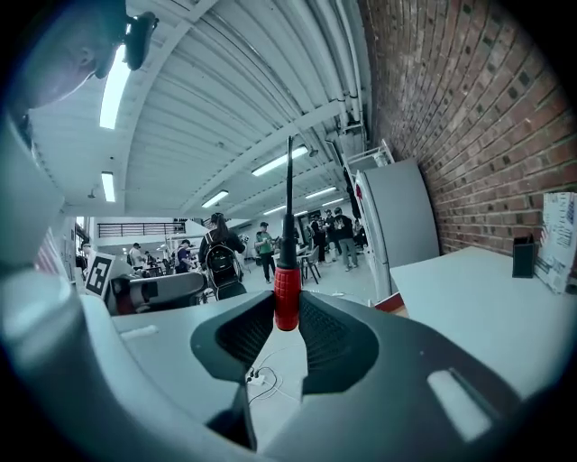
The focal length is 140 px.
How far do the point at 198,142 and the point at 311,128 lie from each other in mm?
2027

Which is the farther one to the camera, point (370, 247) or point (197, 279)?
point (370, 247)

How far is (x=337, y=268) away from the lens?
3.412 meters

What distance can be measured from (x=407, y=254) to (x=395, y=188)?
0.579 m

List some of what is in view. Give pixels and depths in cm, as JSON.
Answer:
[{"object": "screwdriver", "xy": [287, 297], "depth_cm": 10.1}]

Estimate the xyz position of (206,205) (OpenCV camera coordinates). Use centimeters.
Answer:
(-243.4, -56.1, 361.2)

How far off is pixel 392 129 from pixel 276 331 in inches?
108.11

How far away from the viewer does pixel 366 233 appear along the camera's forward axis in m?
1.573

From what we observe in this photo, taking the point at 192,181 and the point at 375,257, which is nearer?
the point at 375,257

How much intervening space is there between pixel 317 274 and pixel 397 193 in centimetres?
265.6

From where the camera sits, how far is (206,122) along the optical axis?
1531 millimetres

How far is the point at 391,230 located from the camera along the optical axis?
38.95 inches

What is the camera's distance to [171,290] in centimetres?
12.8

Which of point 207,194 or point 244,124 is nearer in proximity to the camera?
point 244,124

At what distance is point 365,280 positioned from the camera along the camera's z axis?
2211 millimetres

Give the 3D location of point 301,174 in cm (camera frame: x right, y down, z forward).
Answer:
(36.9, -153.3, 402.2)

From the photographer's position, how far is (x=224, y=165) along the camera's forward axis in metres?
2.717

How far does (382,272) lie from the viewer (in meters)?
1.070
